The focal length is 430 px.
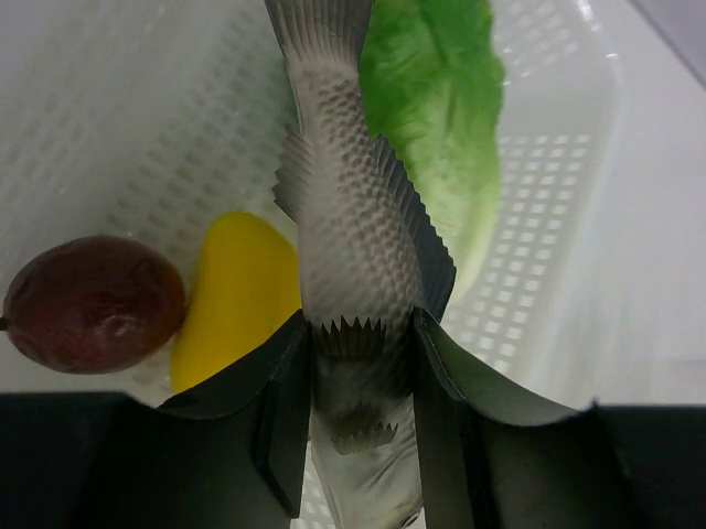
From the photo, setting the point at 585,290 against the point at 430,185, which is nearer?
the point at 430,185

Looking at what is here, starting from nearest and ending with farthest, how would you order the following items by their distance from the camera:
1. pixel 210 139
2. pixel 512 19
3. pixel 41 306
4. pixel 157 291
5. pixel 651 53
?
pixel 41 306, pixel 157 291, pixel 210 139, pixel 512 19, pixel 651 53

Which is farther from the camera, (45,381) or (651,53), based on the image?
(651,53)

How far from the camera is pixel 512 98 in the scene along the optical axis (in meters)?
0.295

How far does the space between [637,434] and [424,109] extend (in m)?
0.171

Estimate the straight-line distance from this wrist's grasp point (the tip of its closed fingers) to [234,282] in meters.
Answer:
0.073

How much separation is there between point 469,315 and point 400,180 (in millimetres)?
146

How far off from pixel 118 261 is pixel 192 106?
0.322 ft

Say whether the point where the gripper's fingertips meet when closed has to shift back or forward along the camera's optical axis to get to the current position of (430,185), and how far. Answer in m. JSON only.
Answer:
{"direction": "forward", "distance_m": 0.051}

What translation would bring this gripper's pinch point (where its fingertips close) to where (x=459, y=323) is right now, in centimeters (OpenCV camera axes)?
(6.2, 1.7, 12.0)

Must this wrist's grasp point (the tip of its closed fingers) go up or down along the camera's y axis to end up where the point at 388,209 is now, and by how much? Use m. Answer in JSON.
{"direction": "up", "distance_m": 0.037}

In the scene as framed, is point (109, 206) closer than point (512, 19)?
Yes

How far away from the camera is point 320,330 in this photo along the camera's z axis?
5.08 inches

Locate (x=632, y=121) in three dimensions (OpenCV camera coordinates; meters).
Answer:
(0.309, -0.162, 0.481)

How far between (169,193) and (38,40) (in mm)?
82

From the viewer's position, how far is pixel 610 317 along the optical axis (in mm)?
477

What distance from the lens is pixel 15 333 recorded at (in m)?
0.160

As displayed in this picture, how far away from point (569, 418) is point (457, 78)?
0.180 meters

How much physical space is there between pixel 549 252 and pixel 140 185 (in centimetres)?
22.9

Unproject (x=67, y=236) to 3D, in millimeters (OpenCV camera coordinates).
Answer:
(-133, -13, 195)

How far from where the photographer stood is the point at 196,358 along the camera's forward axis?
0.614 ft

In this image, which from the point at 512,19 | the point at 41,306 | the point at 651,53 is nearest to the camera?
the point at 41,306

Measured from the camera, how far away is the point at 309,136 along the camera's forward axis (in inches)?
5.18

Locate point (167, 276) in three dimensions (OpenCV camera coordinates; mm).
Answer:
(-82, 5, 184)

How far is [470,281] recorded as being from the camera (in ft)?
0.796

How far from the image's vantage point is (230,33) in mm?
232

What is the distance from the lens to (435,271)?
154mm
